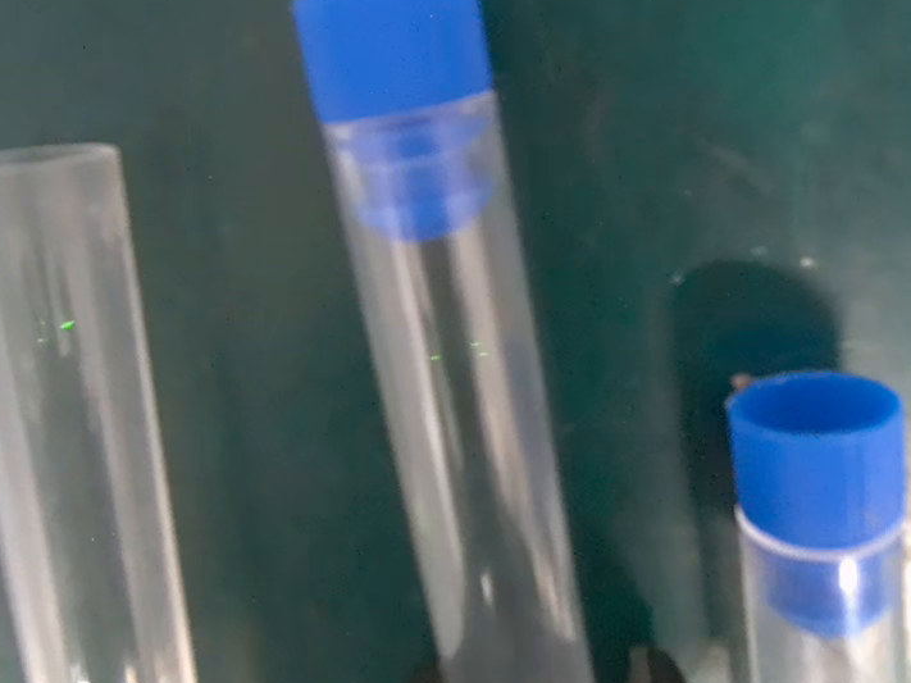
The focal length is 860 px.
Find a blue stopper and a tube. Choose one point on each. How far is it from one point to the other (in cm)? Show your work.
Blue stopper: pixel (395, 30), depth ≈ 6.8 cm
Tube: pixel (28, 212), depth ≈ 7.6 cm
Offset across the image ≈ 3.6 cm
Depth offset = 7.6 − 6.8 = 0.8 cm
Straight-line distance = √(offset across the image² + depth offset²) = √(3.6² + 0.8²) = 3.7 cm
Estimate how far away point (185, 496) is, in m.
0.088
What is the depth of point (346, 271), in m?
0.082
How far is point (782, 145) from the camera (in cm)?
7.9
